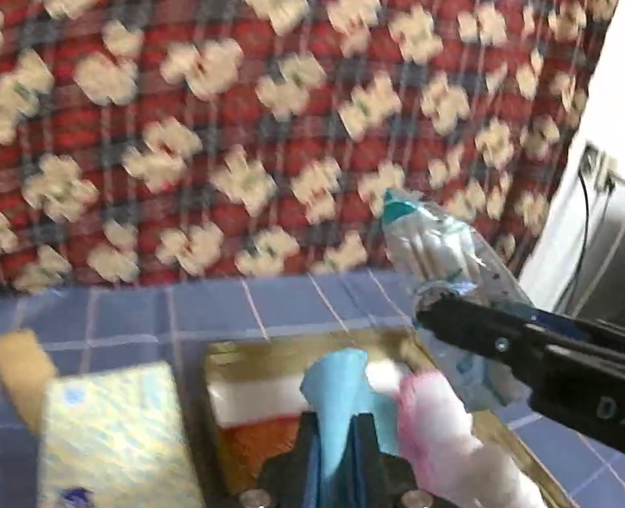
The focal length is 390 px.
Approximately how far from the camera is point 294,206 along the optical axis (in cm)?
46.9

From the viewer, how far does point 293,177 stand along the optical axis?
451 millimetres

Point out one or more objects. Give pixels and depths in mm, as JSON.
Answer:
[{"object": "tray", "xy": [247, 354], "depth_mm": 287}]

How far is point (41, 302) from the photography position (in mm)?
352

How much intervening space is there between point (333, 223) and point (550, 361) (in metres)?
0.42

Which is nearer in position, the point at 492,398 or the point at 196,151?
the point at 492,398

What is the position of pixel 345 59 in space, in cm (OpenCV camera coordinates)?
(3.2, -22.1, 39.6)

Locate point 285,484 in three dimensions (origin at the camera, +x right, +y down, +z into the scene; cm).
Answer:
(-0.7, 5.3, 7.8)

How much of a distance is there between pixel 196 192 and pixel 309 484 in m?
0.37

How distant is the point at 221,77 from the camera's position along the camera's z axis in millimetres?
351

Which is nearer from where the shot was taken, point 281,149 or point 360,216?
point 281,149

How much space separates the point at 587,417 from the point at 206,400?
0.22 metres

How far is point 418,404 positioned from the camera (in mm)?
256

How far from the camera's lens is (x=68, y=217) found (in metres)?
0.35

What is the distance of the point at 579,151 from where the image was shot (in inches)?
24.78

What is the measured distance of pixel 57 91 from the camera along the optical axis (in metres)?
0.28

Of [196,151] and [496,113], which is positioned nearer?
[196,151]

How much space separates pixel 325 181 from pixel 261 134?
0.10 m
